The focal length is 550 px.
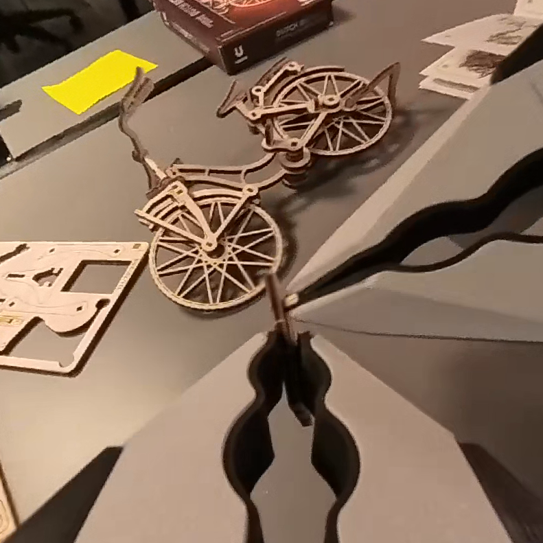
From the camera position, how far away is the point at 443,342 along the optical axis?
0.713ft

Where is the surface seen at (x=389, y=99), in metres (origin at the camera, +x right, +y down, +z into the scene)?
(0.069, -0.092, 0.341)

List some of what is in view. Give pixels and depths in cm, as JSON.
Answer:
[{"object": "dark red kit box", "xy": [233, 5], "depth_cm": 49.8}, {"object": "yellow sticky note", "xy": [97, 80], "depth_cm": 52.4}, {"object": "small thin wooden strip", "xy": [278, 305], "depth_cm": 14.4}, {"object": "part-built wooden bicycle", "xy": [211, 233], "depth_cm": 28.5}, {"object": "grey table", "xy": [83, 191], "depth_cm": 39.1}]

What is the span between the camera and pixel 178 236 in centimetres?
29.1

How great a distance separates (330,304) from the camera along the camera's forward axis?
0.13 meters

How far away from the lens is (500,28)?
357 mm

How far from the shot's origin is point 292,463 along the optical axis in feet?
0.64

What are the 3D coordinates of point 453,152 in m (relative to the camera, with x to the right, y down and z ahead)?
(0.040, -0.024, 0.127)

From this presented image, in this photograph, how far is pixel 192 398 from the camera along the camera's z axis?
0.344ft

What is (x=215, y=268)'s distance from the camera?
0.28m

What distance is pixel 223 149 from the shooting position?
38.0cm
